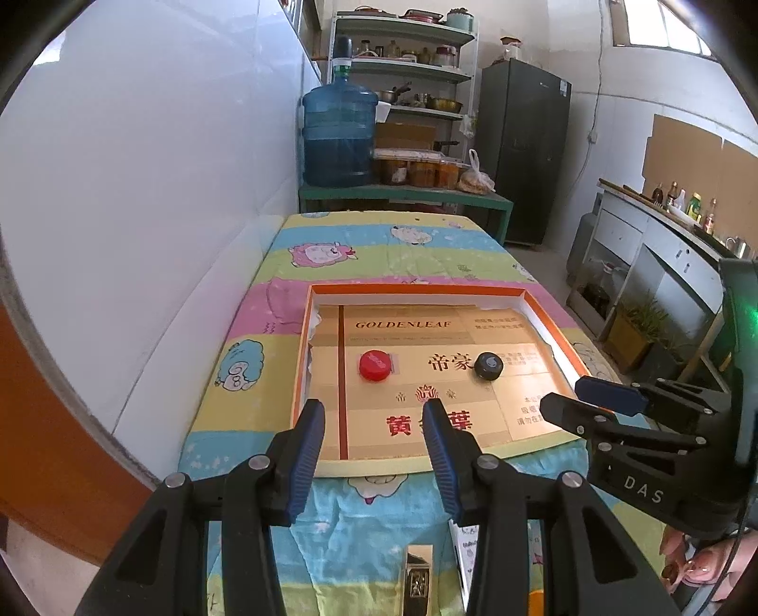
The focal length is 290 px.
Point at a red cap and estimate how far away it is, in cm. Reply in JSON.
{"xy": [374, 364], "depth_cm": 26.9}
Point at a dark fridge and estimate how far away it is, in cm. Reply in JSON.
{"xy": [522, 121], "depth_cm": 140.7}
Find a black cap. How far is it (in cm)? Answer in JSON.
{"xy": [488, 366], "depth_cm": 27.7}
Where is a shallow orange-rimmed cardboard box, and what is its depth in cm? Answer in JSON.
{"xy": [374, 429], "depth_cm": 23.5}
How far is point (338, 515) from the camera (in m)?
0.17
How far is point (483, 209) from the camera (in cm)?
194.9
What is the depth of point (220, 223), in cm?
30.7
